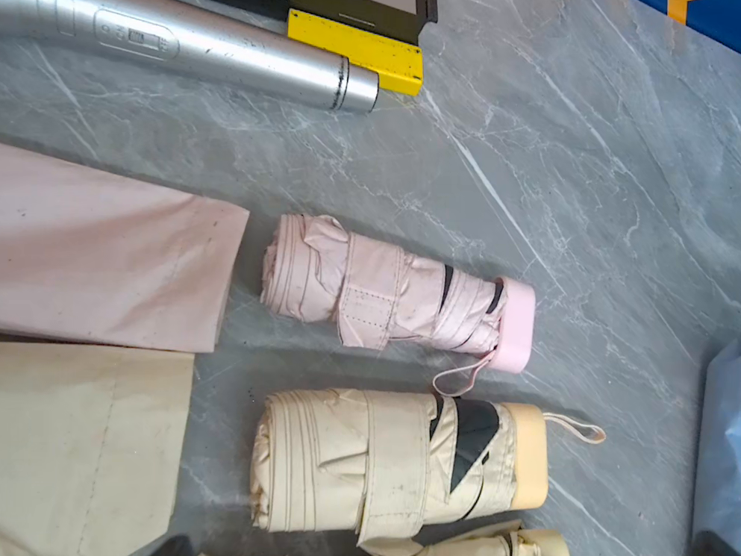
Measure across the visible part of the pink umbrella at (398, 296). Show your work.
True size ≈ 5.2 cm
Edges: (380, 350), (414, 253)
Size in pixels = √((414 - 380)² + (350 - 253)²) = 103 px
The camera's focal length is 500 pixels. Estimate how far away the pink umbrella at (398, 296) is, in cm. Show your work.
Distance = focal length · true size / size in pixels = 500 · 5.2 / 103 = 25.2 cm
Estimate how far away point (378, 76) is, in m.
0.32
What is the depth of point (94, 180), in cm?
24.1
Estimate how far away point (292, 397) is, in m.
0.23
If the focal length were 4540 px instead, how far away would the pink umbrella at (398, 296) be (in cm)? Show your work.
Distance = focal length · true size / size in pixels = 4540 · 5.2 / 103 = 229.2 cm
